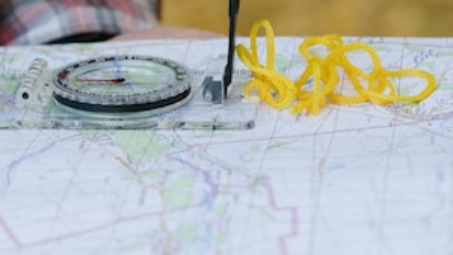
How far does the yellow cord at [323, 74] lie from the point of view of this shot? approx. 53.7cm
